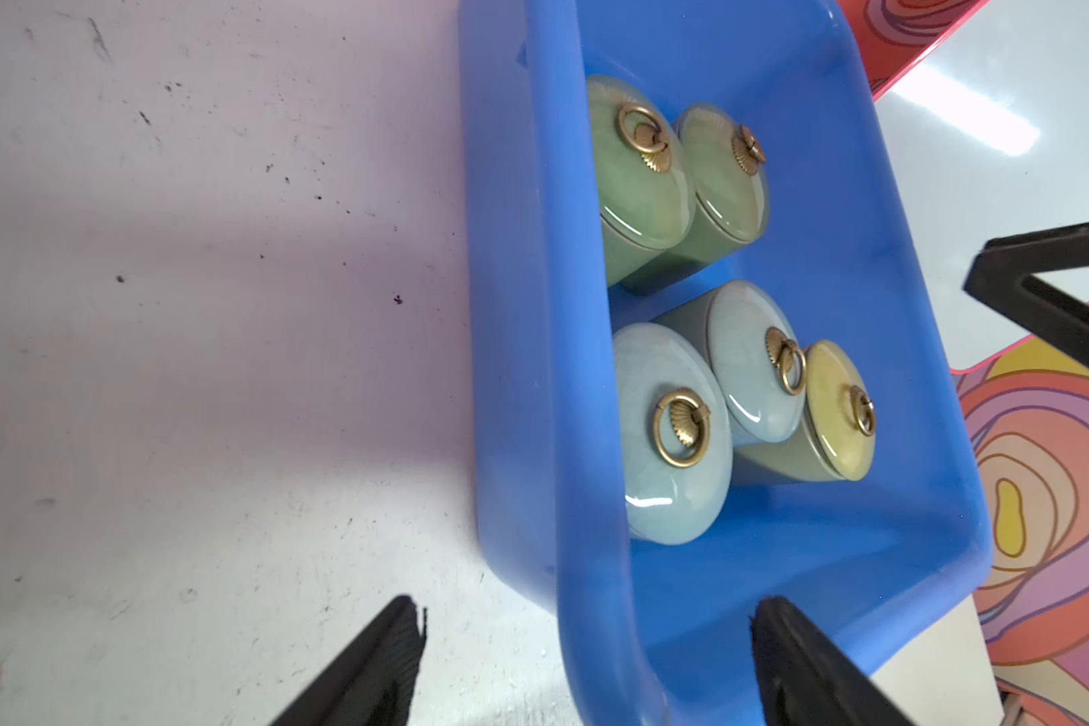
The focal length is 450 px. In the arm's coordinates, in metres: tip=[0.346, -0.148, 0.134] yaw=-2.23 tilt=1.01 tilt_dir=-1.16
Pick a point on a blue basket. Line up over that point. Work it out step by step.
Blue basket: pixel (741, 51)
Where the gripper would land: (586, 622)
Offset right in the picture ≈ 0.185 m
Offset up in the picture ≈ 0.361 m
Picture right, in the arm's axes = (cos(yaw), sin(yaw)) = (cos(-2.23), sin(-2.23)) = (-0.612, -0.790)
Picture up, in the arm's axes = (-sin(yaw), cos(yaw)) = (0.790, -0.612)
Move = offset right × picture right + offset up × picture up = 0.185 × (-0.612, -0.790) + 0.361 × (0.790, -0.612) = (0.172, -0.367) m
New position = tip + move = (0.346, -0.148) + (0.172, -0.367) = (0.518, -0.515) m
Length of the move = √(0.172² + (-0.367)²) = 0.405 m
Lined up to begin with (within 0.02 m)? 0.405 ≥ 0.02, so no
